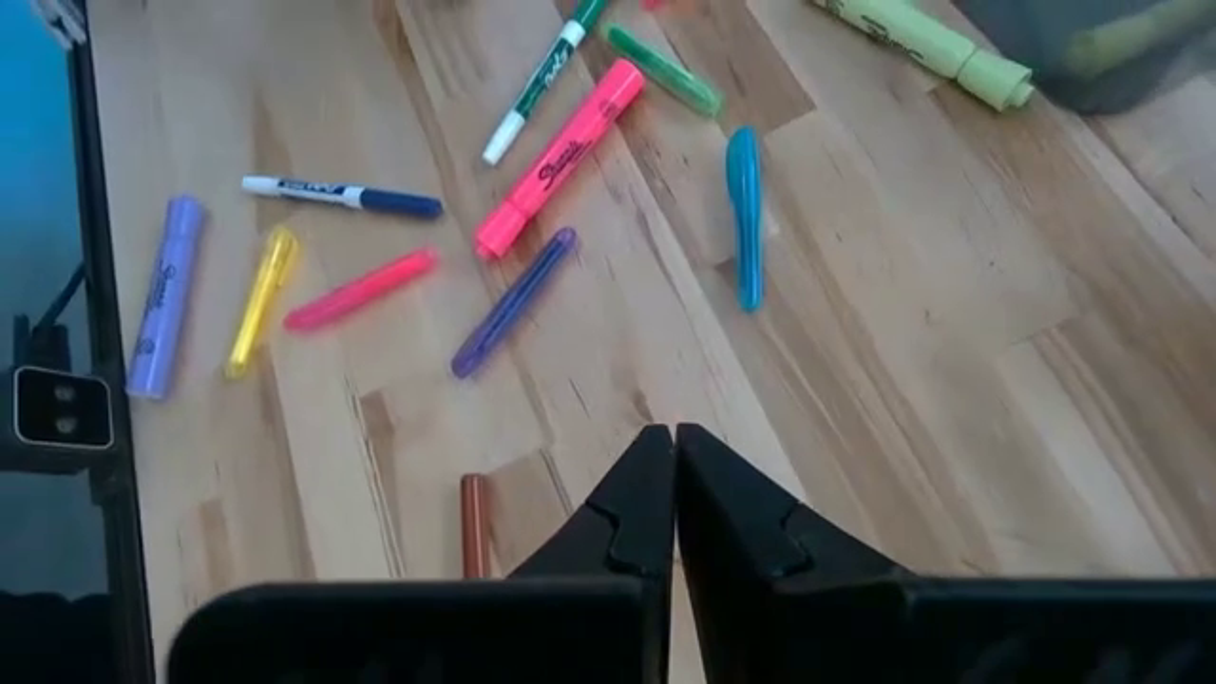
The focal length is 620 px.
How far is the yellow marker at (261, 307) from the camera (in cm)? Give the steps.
Actual size ≈ 8.5 cm
Opposite edges: (238, 376), (287, 230)
Apparent size = √((287 - 238)² + (376 - 230)²) = 154 px
Depth = focal length · actual size / apparent size = 620 · 8.5 / 154 = 34.2 cm
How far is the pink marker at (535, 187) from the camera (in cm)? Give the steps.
Actual size ≈ 12.2 cm
Opposite edges: (480, 255), (636, 66)
Apparent size = √((636 - 480)² + (255 - 66)²) = 245 px
Depth = focal length · actual size / apparent size = 620 · 12.2 / 245 = 30.9 cm
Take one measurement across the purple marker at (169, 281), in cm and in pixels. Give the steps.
Actual size ≈ 12.0 cm
Opposite edges: (146, 398), (186, 197)
Apparent size = √((186 - 146)² + (398 - 197)²) = 205 px
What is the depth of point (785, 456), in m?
0.251
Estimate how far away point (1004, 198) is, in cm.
25.8
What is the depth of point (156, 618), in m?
0.303
